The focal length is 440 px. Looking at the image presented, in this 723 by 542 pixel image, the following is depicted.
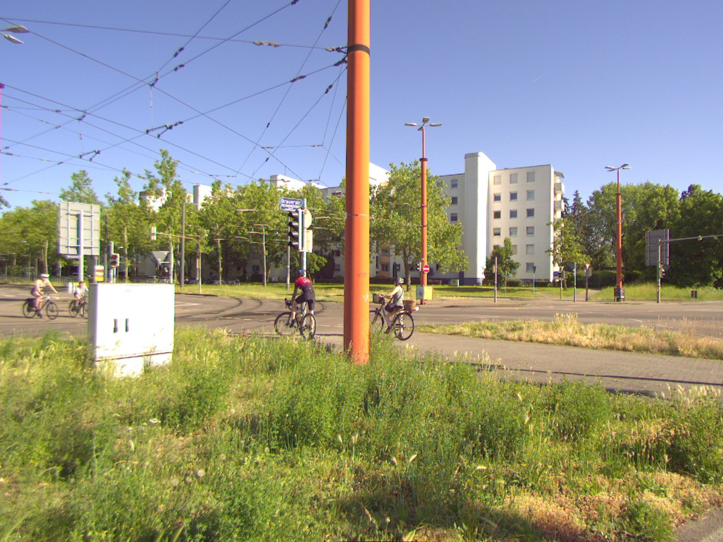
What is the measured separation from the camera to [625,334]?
1032cm

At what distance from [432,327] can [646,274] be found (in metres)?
58.2

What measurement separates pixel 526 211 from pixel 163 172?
54.9 m

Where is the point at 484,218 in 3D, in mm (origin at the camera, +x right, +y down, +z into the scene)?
(20331, -8248, 72528)

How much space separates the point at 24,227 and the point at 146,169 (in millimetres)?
31209

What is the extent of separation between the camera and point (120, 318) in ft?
22.6

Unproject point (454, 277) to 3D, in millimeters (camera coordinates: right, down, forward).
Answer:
(14103, 865, 66345)

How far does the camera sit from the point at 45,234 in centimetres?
6520

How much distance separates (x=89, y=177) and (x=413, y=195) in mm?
41089

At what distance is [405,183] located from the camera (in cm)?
5714

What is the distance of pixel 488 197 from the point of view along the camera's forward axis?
7292 cm

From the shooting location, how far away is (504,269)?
58895 millimetres

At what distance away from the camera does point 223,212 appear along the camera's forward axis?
59.9 metres

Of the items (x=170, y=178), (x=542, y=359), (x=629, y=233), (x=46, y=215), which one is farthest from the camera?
(x=629, y=233)

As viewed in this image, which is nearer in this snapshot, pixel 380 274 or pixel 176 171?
pixel 176 171

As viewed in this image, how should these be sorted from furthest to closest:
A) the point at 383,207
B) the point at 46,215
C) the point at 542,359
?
1. the point at 46,215
2. the point at 383,207
3. the point at 542,359

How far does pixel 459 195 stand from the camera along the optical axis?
248ft

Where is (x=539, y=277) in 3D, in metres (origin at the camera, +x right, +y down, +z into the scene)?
(26.04, 0.86, 63.74)

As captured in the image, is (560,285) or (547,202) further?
(547,202)

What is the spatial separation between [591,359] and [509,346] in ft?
6.74

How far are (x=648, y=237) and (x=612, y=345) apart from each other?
37591mm

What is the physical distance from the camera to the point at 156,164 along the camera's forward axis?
45.8 meters

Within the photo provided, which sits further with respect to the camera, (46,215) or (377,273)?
(377,273)
